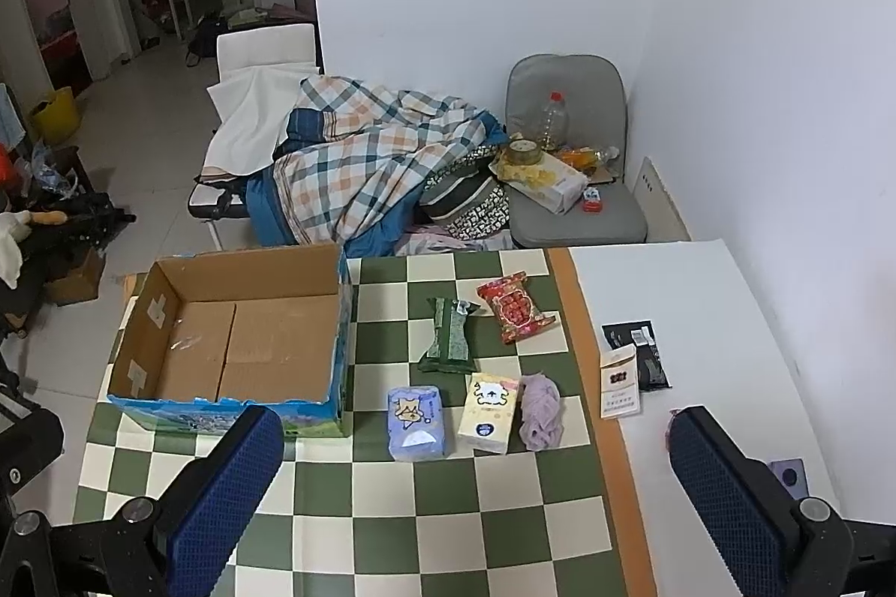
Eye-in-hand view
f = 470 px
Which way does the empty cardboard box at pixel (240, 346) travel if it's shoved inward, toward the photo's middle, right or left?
right

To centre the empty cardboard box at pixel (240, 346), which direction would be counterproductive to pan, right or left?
right

